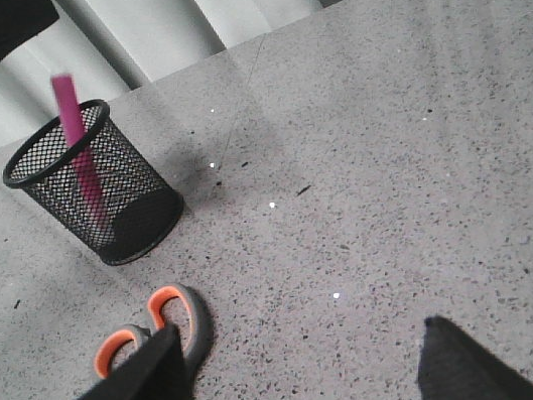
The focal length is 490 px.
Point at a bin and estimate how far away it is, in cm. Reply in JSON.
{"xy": [131, 209], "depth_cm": 37.2}
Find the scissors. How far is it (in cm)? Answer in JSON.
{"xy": [185, 319], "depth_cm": 31.0}
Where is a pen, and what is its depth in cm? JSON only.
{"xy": [73, 129], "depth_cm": 34.7}
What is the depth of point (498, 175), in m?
0.272
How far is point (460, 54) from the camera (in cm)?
36.9
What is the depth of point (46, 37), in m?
0.603
